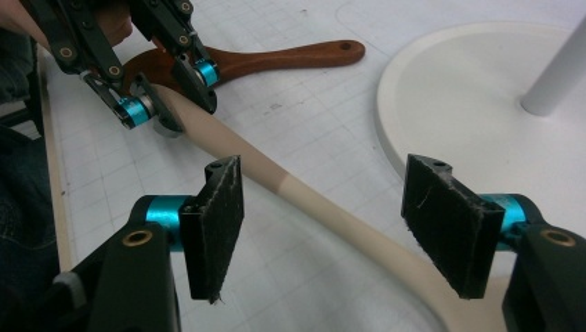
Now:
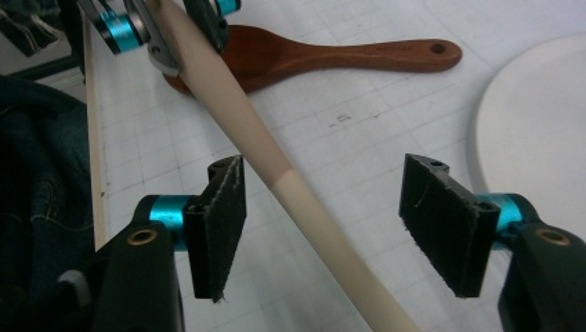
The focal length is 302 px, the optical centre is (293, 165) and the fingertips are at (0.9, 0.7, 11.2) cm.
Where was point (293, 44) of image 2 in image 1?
[228, 54]
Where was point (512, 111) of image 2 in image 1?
[403, 84]
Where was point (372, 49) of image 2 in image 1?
[294, 51]
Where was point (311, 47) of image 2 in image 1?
[244, 55]
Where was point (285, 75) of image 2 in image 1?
[224, 79]
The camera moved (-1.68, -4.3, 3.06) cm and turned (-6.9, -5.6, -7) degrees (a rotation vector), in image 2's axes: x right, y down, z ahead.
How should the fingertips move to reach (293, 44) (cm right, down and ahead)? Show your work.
In image 1: (228, 54)
Lens distortion: small
Without the rotation = (228, 54) rotated by (6.9, 5.6, 7) degrees = (272, 7)
Shift in y = 7 - 44 = -37 px
Pixels from centre = 7 - 165 = -158 px
Depth = (focal length × move down - pixels from centre × move ahead) / shift = (302 × (-4.3) - (-158) × 3.06) / (-37) = (-1298.6 - (-483.48)) / (-37) = -815.12 / (-37) = 22.0 cm
Right of the camera = (x - centre x) × depth / focal length = (293 - 293) × 22.0 / 302 = 0.0 cm
Down from the camera = (y - centre y) × depth / focal length = (44 - 165) × 22.0 / 302 = -8.8 cm
Offset = (right, down, depth) - fingertips = (0.0, -8.8, 22.0) - (0.9, 0.7, 11.2) = (-0.9, -9.5, 10.8) cm
Between the fingers? no
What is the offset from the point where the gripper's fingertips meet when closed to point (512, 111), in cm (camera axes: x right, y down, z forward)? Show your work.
In image 1: (403, 84)
Lens distortion: small
Without the rotation = (403, 84) rotated by (6.9, 5.6, 7) degrees = (455, 56)
Shift in x = 455 - 512 = -57 px
Pixels from centre = 455 - 293 = 162 px
Depth = (focal length × move right - pixels from centre × move ahead) / shift = (302 × (-1.68) - 162 × 3.06) / (-57) = (-507.36 - 495.72) / (-57) = -1003.08 / (-57) = 17.6 cm
Right of the camera = (x - centre x) × depth / focal length = (512 - 293) × 17.6 / 302 = 12.8 cm
Down from the camera = (y - centre y) × depth / focal length = (111 - 165) × 17.6 / 302 = -3.1 cm
Offset = (right, down, depth) - fingertips = (12.8, -3.1, 17.6) - (0.9, 0.7, 11.2) = (11.9, -3.8, 6.4) cm
Between the fingers? no
